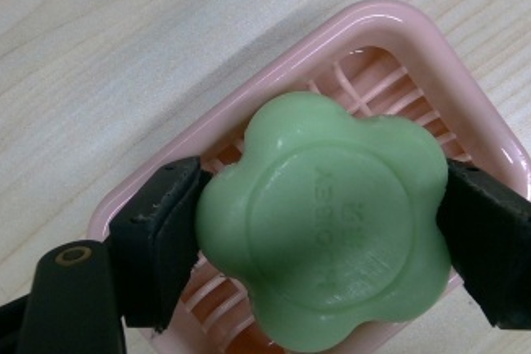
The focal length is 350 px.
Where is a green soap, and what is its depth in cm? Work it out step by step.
Location: (316, 227)
Edges: (197, 223), (433, 219)
Size in pixels = sqrt((433 - 197)**2 + (223 - 219)**2) = 236 px
Physical size ~ 5.4 cm
Distance from the camera = focal length * physical size / size in pixels = 350 * 5.4 / 236 = 8.0 cm
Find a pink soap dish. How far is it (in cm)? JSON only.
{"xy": [377, 61], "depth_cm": 11.8}
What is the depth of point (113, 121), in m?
0.132
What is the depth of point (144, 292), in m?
0.069
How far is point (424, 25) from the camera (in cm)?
10.1
